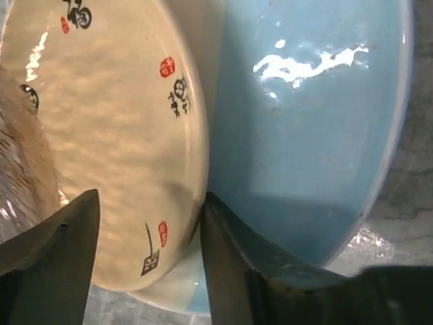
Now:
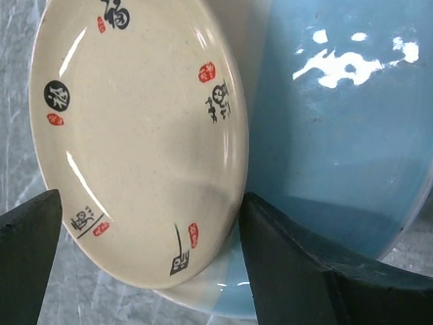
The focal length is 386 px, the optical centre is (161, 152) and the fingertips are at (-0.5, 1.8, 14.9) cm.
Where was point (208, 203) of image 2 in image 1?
[174, 201]
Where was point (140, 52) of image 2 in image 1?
[103, 51]
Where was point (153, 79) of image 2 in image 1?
[118, 77]
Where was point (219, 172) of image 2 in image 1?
[183, 169]
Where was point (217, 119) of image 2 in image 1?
[179, 114]
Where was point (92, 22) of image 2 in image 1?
[56, 22]
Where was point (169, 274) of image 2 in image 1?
[140, 275]
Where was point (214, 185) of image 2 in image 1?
[179, 182]
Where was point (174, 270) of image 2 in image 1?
[145, 271]
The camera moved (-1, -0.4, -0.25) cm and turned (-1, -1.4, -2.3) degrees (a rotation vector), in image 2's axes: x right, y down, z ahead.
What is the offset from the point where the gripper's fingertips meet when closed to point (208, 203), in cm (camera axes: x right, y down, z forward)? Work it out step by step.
In image 1: (174, 201)
Lens distortion: small
Corrected for the turn = (174, 201) rotated by (1, 1.4, 2.3) degrees = (182, 195)
Shift in x = 182 - 208 = -26 px
Pixels from centre = 182 - 161 = 21 px
Depth = (focal length · move right - pixels from centre · move ahead) / shift = (386 · (-1) - 21 · (-0.25)) / (-26) = (-386 - (-5.25)) / (-26) = -380.75 / (-26) = 14.6 cm
Right of the camera = (x - centre x) · depth / focal length = (208 - 161) · 14.6 / 386 = 1.8 cm
Down from the camera = (y - centre y) · depth / focal length = (203 - 152) · 14.6 / 386 = 1.9 cm
From the fingertips = (right, down, depth) - fingertips = (1.8, 1.9, 14.6) - (-0.5, 1.8, 14.9) = (2.3, 0.1, -0.3) cm
Between the fingers? maybe
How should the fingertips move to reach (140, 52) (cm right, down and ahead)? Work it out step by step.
In image 1: (103, 51)
Lens distortion: small
Corrected for the turn = (103, 51) rotated by (1, 1.4, 2.3) degrees = (117, 42)
Shift in x = 117 - 140 = -23 px
Pixels from centre = 117 - 161 = -44 px
Depth = (focal length · move right - pixels from centre · move ahead) / shift = (386 · (-1) - (-44) · (-0.25)) / (-23) = (-386 - 11) / (-23) = -397 / (-23) = 17.3 cm
Right of the camera = (x - centre x) · depth / focal length = (140 - 161) · 17.3 / 386 = -0.9 cm
Down from the camera = (y - centre y) · depth / focal length = (52 - 152) · 17.3 / 386 = -4.5 cm
From the fingertips = (right, down, depth) - fingertips = (-0.9, -4.5, 17.3) - (-0.5, 1.8, 14.9) = (-0.4, -6.3, 2.4) cm
Between the fingers? no
